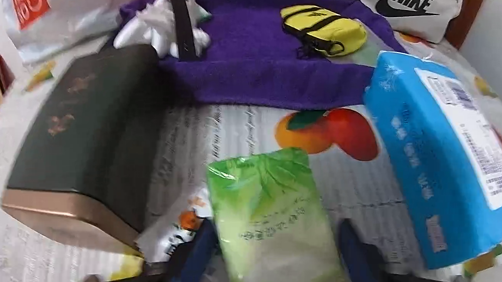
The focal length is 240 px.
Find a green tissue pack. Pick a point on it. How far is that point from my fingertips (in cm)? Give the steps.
Where the fingertips would meet: at (275, 223), depth ≈ 13.1 cm
Green tissue pack: at (272, 222), depth ≈ 10.6 cm
Ahead = object depth − fingertip depth = 10.6 − 13.1 = -2.5 cm
Right of the fingertips ≈ -0.1 cm
Down from the fingertips ≈ -0.7 cm
Total distance = √(ahead² + right² + down²) = √((-2.5)² + (-0.1)² + (-0.7)²) = 2.6 cm
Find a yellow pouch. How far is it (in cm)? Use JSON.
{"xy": [322, 29], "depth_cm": 21.1}
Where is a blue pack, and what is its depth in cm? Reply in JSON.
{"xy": [445, 164], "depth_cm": 10.9}
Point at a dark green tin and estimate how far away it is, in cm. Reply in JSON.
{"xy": [87, 141], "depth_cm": 8.0}
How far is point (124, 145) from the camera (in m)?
0.099
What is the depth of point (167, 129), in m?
0.164
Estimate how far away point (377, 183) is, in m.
0.160
